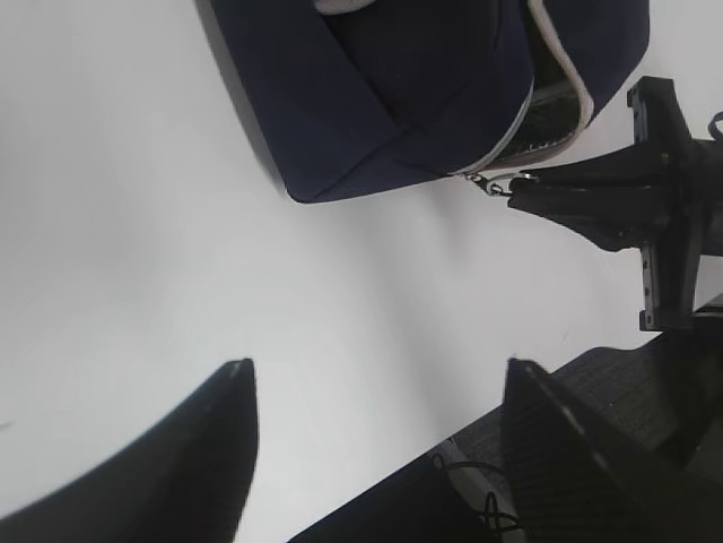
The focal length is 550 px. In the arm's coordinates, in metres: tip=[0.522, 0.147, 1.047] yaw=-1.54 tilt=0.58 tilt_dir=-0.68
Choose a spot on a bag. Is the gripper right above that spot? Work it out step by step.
Bag: at (394, 92)
Going straight down, the gripper lands at: (203, 322)
Error right in the picture: about 0.074 m
Error up in the picture: about 0.125 m
Picture right, in the arm's axes = (cos(yaw), sin(yaw)) = (cos(-1.54), sin(-1.54)) = (0.031, -1.000)
Picture up, in the arm's axes = (-sin(yaw), cos(yaw)) = (1.000, 0.031)
Move = error right * picture right + error up * picture up = 0.074 * (0.031, -1.000) + 0.125 * (1.000, 0.031) = (0.127, -0.070) m
New position = tip + move = (0.522, 0.147) + (0.127, -0.070) = (0.649, 0.077) m
Distance to move = sqrt(0.127^2 + (-0.070)^2) = 0.145 m
Lined up (within 0.02 m)? 0.145 >= 0.02, so no
